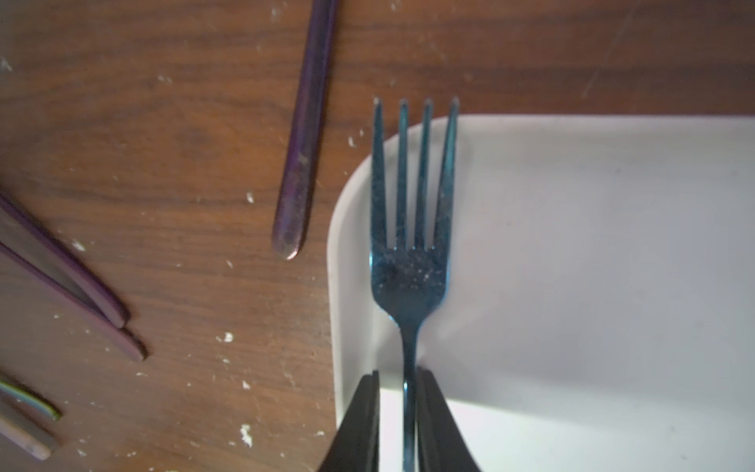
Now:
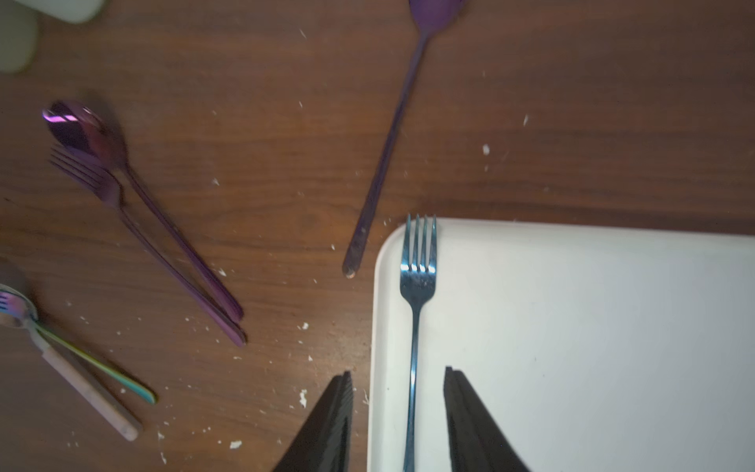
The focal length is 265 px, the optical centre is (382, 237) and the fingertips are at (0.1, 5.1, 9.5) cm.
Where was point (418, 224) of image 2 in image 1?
[406, 144]
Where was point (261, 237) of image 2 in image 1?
[118, 180]
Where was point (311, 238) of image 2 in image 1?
[207, 180]
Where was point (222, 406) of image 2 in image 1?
[142, 432]
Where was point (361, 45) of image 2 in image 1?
out of view
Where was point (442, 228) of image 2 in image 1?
[467, 141]
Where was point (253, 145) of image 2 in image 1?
out of view
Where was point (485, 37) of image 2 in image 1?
out of view
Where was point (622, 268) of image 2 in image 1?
out of view
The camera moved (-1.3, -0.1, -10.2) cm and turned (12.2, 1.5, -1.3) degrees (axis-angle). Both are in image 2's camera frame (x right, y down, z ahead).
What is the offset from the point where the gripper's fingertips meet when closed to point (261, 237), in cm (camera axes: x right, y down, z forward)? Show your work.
Same point in image 1: (118, 180)
Lens distortion: small
Corrected for the turn = (118, 180) rotated by (-12.2, -1.5, 1.3) degrees = (112, 231)
Shift in x = 112 - 261 = -149 px
Pixels from centre = 112 - 382 = -270 px
Depth = (focal length * move right - pixels from centre * move ahead) / shift = (265 * (-1.3) - (-270) * (-10.2)) / (-149) = (-344.5 - 2754) / (-149) = -3098.5 / (-149) = 20.8 cm
Right of the camera = (x - centre x) * depth / focal length = (261 - 382) * 20.8 / 265 = -9.5 cm
Down from the camera = (y - centre y) * depth / focal length = (237 - 237) * 20.8 / 265 = 0.0 cm
Offset = (right, down, depth) - fingertips = (-9.5, 0.0, 20.8) - (0.1, 5.1, 9.5) = (-9.6, -5.1, 11.3) cm
If I closed now, would that point be between the fingertips? no
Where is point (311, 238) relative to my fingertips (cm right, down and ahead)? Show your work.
Same point in image 1: (207, 180)
Lens distortion: small
Corrected for the turn = (207, 180) rotated by (-12.2, -1.5, 1.3) degrees = (202, 233)
Shift in x = 202 - 311 = -109 px
Pixels from centre = 202 - 382 = -180 px
Depth = (focal length * move right - pixels from centre * move ahead) / shift = (265 * (-1.3) - (-180) * (-10.2)) / (-109) = (-344.5 - 1836) / (-109) = -2180.5 / (-109) = 20.0 cm
Right of the camera = (x - centre x) * depth / focal length = (311 - 382) * 20.0 / 265 = -5.4 cm
Down from the camera = (y - centre y) * depth / focal length = (238 - 237) * 20.0 / 265 = 0.1 cm
Offset = (right, down, depth) - fingertips = (-5.4, 0.1, 20.0) - (0.1, 5.1, 9.5) = (-5.5, -5.0, 10.5) cm
If I closed now, would that point be between the fingertips? no
